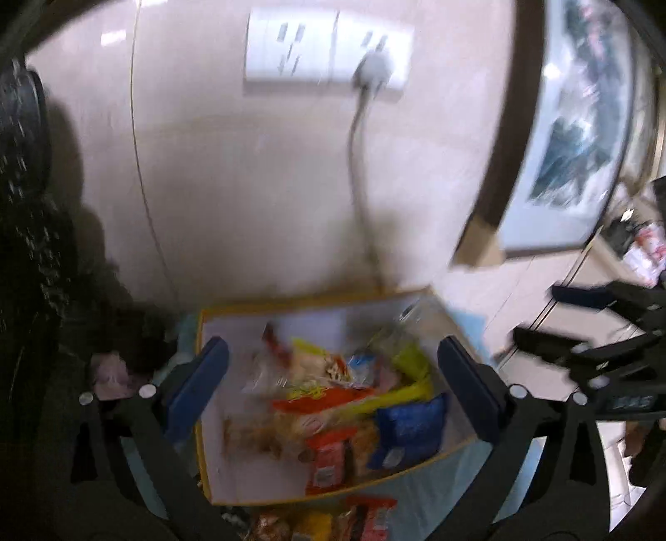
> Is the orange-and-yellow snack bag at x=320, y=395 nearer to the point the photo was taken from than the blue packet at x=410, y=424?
no
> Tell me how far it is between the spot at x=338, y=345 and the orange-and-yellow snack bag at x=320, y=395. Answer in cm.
roughly 11.0 cm
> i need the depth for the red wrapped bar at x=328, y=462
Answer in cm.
roughly 21.3 cm
